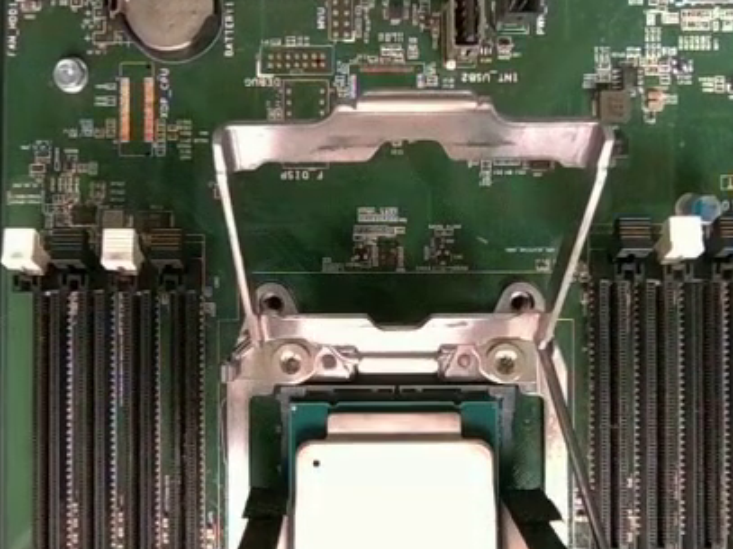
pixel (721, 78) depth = 16.0 centimeters
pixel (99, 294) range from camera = 15.6 centimeters
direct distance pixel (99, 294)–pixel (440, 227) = 7.7 centimeters
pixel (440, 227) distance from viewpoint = 16.1 centimeters
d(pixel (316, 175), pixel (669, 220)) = 7.5 centimeters
